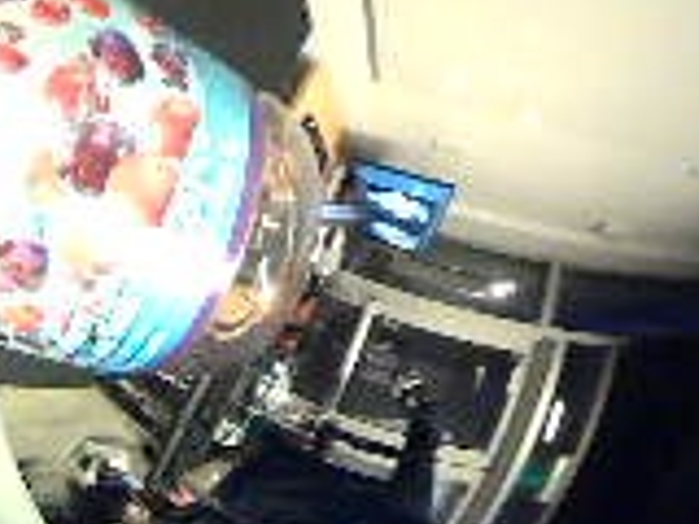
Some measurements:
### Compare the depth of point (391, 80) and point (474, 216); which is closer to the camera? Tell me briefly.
Going with point (391, 80).

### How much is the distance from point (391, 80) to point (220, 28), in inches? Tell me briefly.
21.3 inches

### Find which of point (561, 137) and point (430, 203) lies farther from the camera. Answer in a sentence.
The farther one is point (430, 203).

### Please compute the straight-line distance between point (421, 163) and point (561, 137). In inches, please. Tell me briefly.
Estimated: 20.5 inches.

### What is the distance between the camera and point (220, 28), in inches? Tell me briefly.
About 16.1 inches from the camera.

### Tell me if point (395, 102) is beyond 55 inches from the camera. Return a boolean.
False

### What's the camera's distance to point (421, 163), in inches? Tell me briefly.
48.2 inches from the camera.

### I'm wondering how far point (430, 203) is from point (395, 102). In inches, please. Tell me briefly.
About 18.4 inches.

